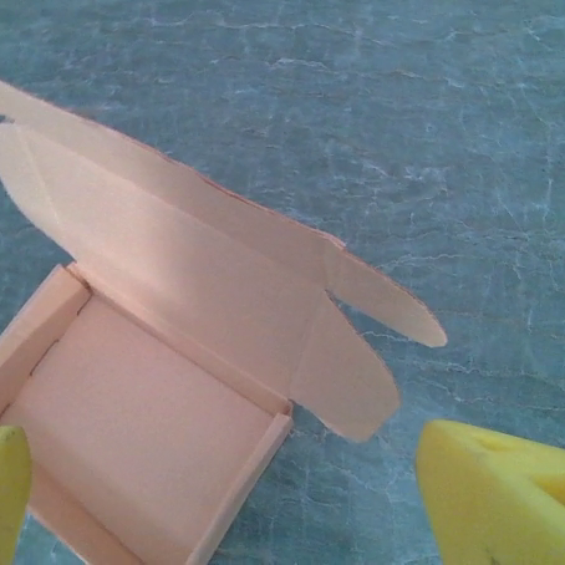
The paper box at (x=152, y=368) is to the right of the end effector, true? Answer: nope
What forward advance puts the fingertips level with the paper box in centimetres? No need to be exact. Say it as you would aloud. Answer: sixteen centimetres
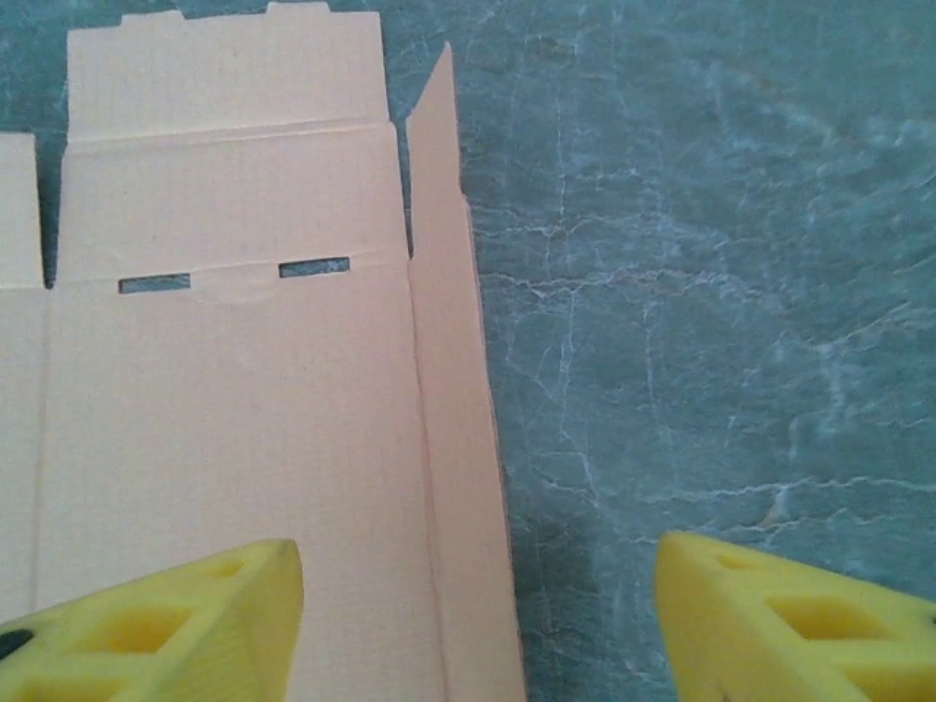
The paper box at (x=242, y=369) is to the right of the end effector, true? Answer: nope
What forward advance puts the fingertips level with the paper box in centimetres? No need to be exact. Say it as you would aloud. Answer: seven centimetres
